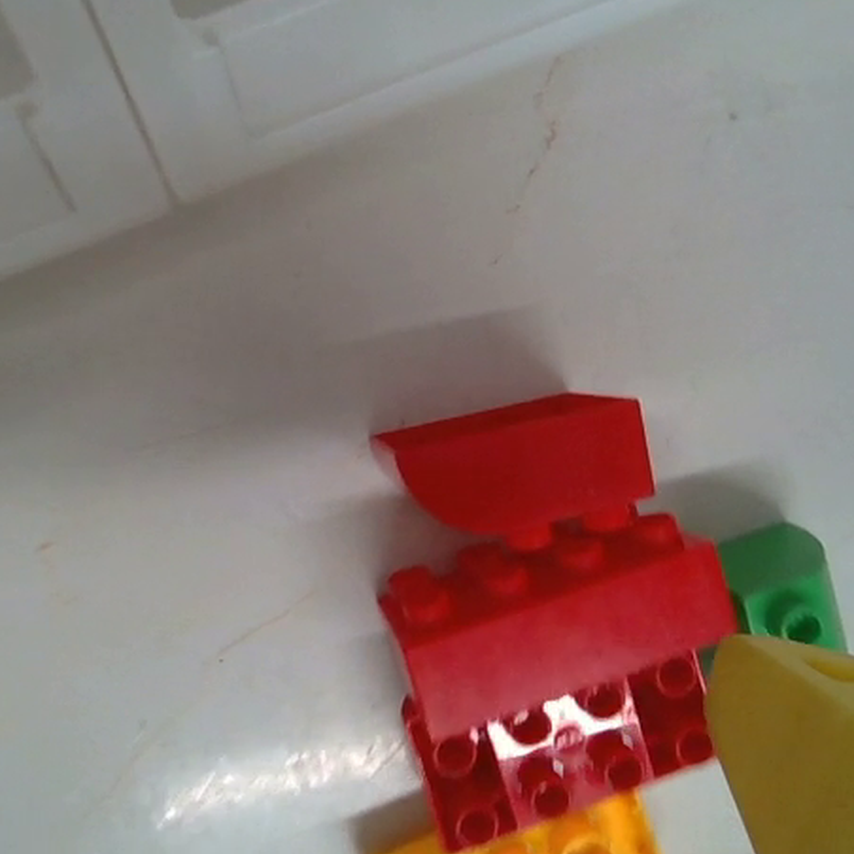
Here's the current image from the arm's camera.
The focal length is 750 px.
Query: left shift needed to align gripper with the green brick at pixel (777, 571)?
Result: no
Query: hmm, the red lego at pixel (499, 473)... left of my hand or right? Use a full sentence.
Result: Relative to the gripper, the red lego at pixel (499, 473) is on the right.
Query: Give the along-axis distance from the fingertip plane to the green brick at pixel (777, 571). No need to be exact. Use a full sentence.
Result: Measured along the approach axis, the fingertips are short of the green brick at pixel (777, 571) by 5 centimeters.
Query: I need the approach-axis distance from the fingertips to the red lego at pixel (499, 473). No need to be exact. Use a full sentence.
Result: Projected onto the approach axis, the distance from the fingertips to the red lego at pixel (499, 473) comes to 5 centimeters.
